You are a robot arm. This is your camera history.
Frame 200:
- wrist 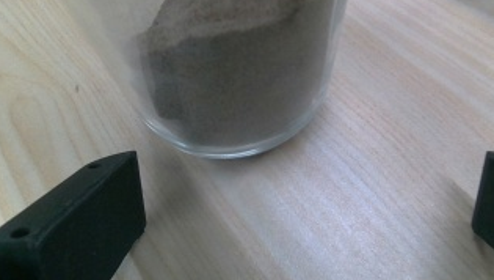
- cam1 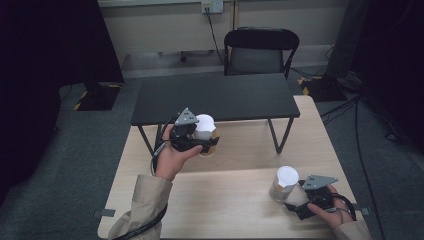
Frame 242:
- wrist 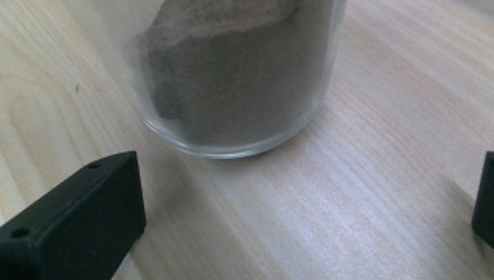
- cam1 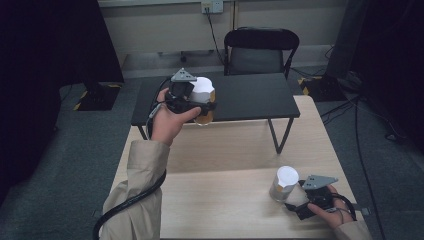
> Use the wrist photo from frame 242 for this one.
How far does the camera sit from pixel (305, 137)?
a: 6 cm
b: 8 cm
b
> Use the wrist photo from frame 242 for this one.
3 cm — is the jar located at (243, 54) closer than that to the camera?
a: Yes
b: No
b
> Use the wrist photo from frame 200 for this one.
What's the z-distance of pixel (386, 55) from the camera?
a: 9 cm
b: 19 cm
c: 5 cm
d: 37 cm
a
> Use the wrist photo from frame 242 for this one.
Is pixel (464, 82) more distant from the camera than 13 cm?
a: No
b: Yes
a
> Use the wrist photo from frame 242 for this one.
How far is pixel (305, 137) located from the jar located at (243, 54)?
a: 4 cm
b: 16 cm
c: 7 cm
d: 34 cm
a
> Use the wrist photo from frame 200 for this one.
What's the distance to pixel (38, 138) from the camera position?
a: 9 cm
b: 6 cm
a
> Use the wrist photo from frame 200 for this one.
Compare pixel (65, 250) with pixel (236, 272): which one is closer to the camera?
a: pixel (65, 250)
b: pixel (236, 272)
a
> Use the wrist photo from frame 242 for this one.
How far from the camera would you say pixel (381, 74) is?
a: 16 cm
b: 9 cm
b
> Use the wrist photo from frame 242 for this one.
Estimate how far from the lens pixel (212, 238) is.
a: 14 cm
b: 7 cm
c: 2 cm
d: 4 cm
b
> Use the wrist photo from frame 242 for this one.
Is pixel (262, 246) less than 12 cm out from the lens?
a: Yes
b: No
a
